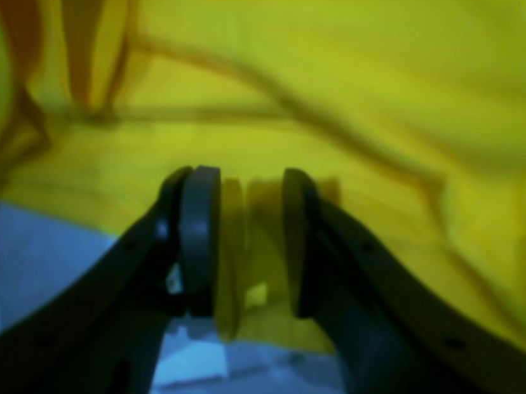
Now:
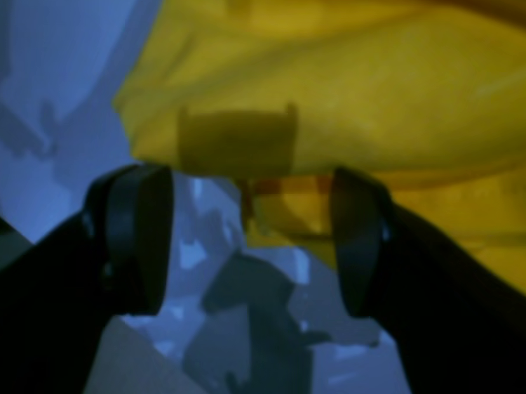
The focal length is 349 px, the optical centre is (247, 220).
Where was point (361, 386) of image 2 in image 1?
hidden
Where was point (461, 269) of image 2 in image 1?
on the gripper
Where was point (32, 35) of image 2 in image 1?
out of view
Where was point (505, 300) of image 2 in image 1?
on the gripper
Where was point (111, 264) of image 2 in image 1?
on the gripper
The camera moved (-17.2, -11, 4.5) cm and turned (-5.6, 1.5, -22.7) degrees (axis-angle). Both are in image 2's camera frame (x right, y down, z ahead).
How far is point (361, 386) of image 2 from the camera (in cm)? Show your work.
Same point in image 1: hidden, so can't triangulate
Estimated depth: about 18.0 cm
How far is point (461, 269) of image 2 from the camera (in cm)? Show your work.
Same point in image 1: it moves with the camera, so can't triangulate
Estimated depth: about 6.8 cm
